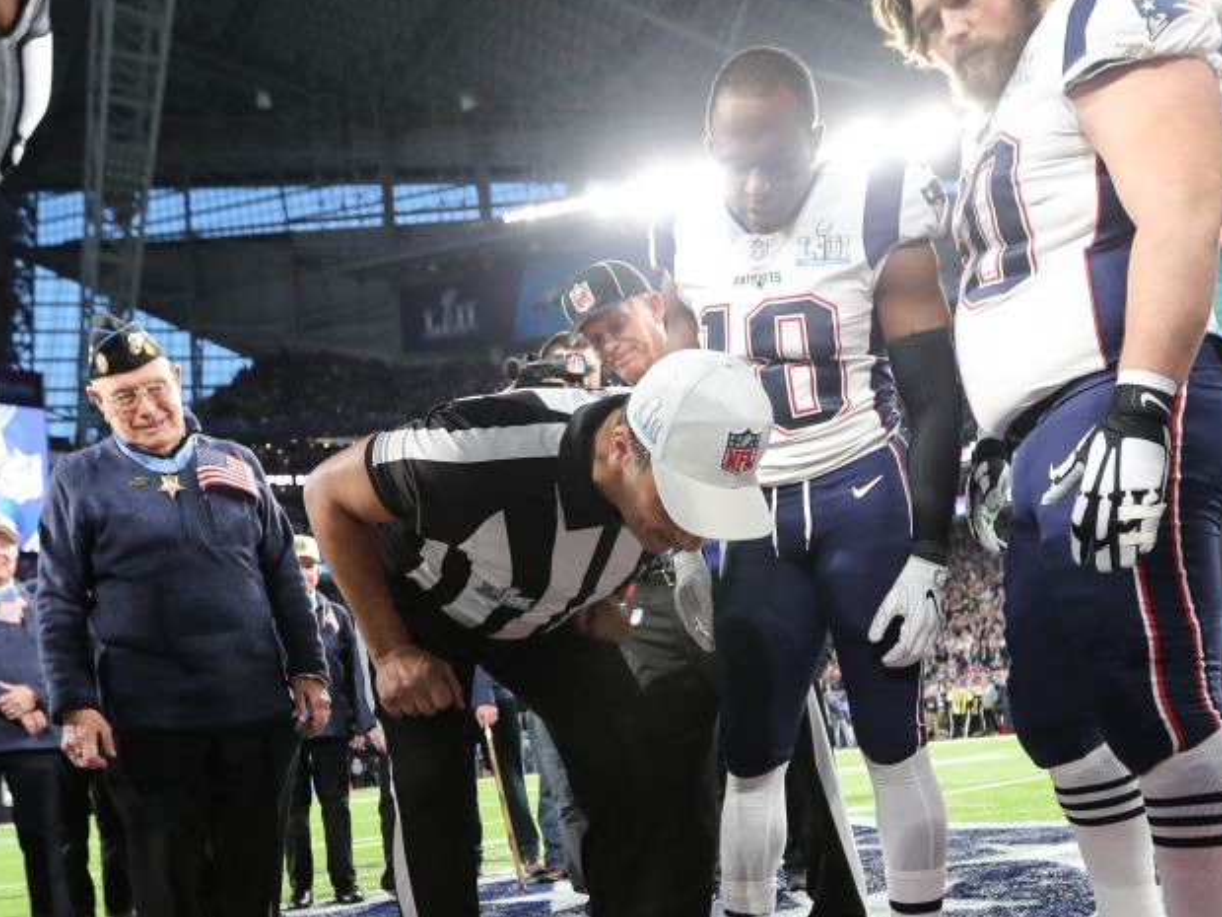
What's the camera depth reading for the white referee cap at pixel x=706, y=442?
1.65 metres.
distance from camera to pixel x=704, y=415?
1.64 metres.
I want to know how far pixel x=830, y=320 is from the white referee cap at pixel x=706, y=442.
0.51 metres.
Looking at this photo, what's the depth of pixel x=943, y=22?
1.89 metres.
